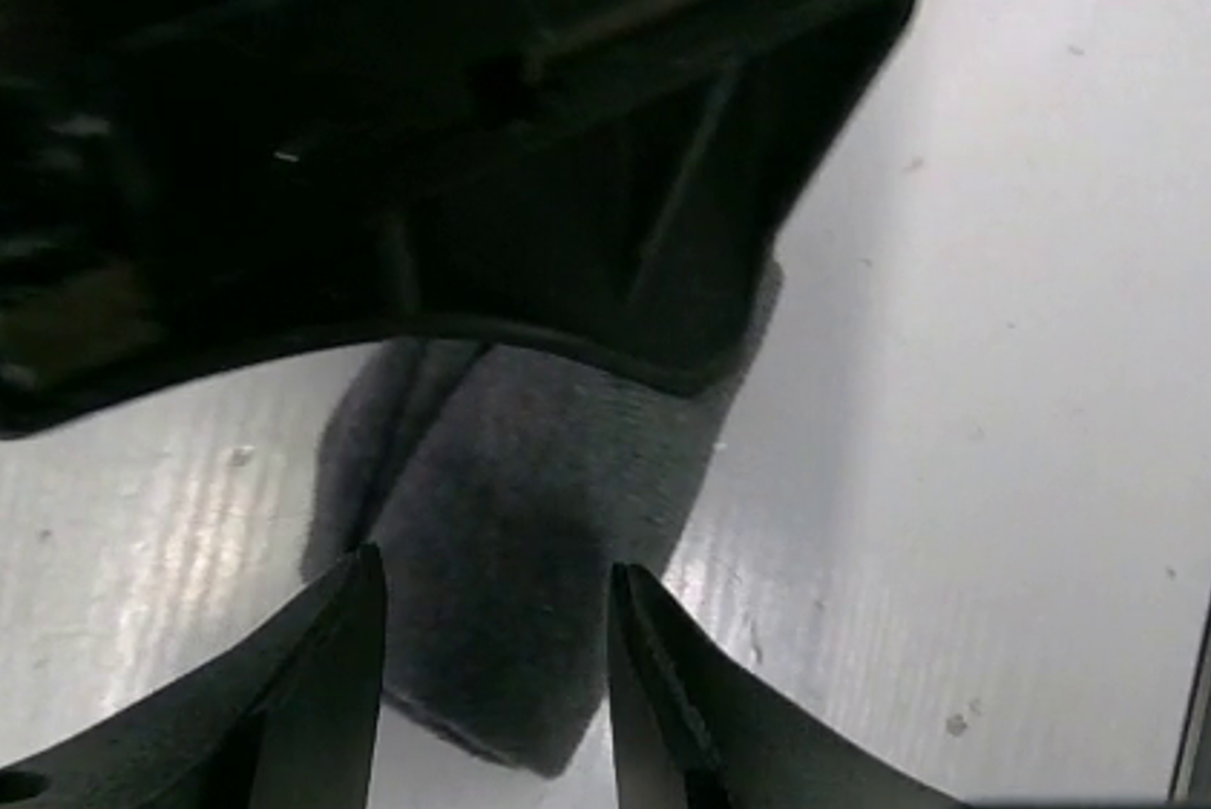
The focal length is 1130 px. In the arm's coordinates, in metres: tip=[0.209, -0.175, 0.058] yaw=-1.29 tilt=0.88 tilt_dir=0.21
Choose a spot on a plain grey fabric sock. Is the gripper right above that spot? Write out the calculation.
Plain grey fabric sock: at (507, 473)
Spot straight below the gripper: (489, 567)
Error right in the picture ≈ 0.003 m
Error up in the picture ≈ 0.015 m
Picture right, in the arm's axes = (cos(yaw), sin(yaw)) = (cos(-1.29), sin(-1.29)) = (0.277, -0.961)
Picture up, in the arm's axes = (-sin(yaw), cos(yaw)) = (0.961, 0.277)
Move = error right × picture right + error up × picture up = 0.003 × (0.277, -0.961) + 0.015 × (0.961, 0.277) = (0.015, 0.001) m
New position = tip + move = (0.209, -0.175) + (0.015, 0.001) = (0.224, -0.174) m
Length of the move = √(0.015² + 0.001²) = 0.015 m
Lined up (within 0.02 m)? 0.015 < 0.02, so yes
